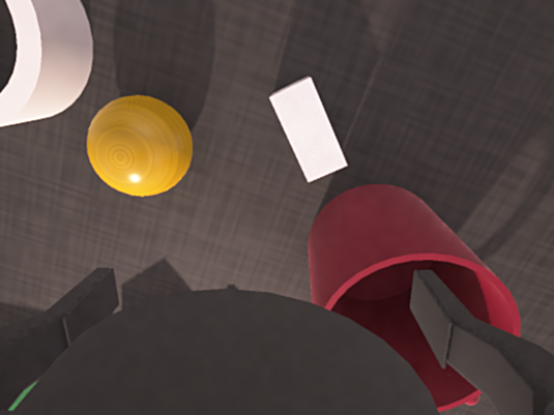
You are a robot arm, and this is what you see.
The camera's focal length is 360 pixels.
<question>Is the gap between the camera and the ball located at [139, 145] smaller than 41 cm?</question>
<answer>Yes.</answer>
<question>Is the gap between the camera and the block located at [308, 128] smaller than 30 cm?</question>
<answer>Yes.</answer>
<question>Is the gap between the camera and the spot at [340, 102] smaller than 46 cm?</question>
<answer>Yes.</answer>
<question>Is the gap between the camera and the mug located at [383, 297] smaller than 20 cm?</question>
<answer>No.</answer>
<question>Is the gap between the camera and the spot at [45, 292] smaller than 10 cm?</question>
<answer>No.</answer>
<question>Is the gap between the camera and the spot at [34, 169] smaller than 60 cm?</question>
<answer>Yes.</answer>
